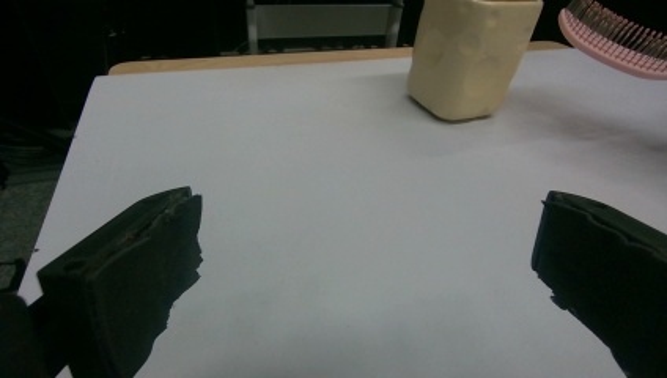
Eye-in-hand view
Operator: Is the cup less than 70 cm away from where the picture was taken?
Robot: Yes
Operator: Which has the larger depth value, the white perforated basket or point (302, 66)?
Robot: No white perforated basket visible
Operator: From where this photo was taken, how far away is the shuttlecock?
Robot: Not visible
